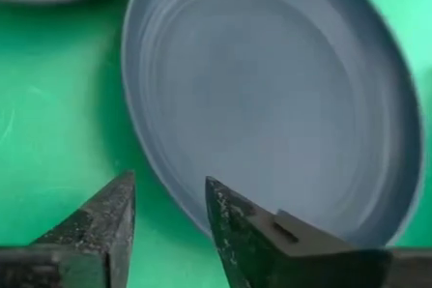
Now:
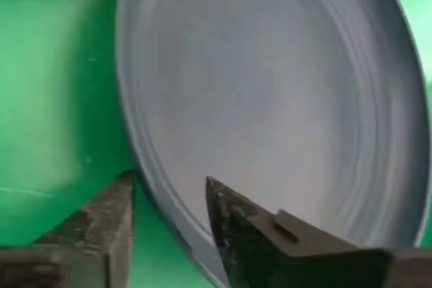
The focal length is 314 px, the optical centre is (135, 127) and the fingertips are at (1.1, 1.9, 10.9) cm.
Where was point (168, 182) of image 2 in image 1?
[182, 182]
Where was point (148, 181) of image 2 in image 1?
[161, 180]
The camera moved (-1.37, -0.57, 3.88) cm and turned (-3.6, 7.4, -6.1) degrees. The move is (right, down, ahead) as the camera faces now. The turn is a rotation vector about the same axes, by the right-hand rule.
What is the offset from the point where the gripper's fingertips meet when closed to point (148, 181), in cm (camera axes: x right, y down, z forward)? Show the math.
In image 1: (161, 180)
Lens distortion: small
Without the rotation = (161, 180) rotated by (3.6, -7.4, 6.1) degrees = (116, 160)
Parallax in x = 116 - 148 = -32 px
Pixels from centre = 116 - 135 = -19 px
Depth = (focal length * move right - pixels from centre * move ahead) / parallax = (314 * (-1.37) - (-19) * 3.88) / (-32) = (-430.18 - (-73.72)) / (-32) = -356.46 / (-32) = 11.1 cm
Right of the camera = (x - centre x) * depth / focal length = (148 - 135) * 11.1 / 314 = 0.5 cm
Down from the camera = (y - centre y) * depth / focal length = (181 - 127) * 11.1 / 314 = 1.9 cm
Offset = (right, down, depth) - fingertips = (0.5, 1.9, 11.1) - (1.1, 1.9, 10.9) = (-0.6, 0.0, 0.2) cm
Between the fingers? yes
